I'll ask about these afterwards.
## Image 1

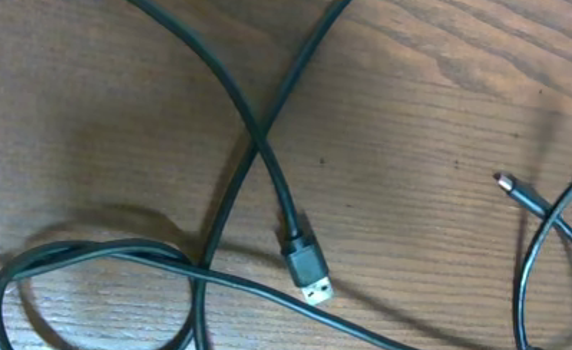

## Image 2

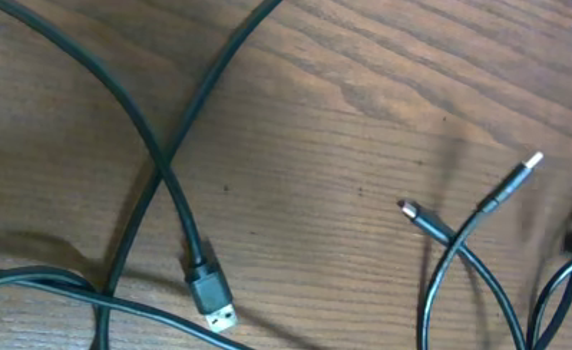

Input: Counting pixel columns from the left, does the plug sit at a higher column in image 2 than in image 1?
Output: No
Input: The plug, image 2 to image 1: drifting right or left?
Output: Right
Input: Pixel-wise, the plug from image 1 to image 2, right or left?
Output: Left
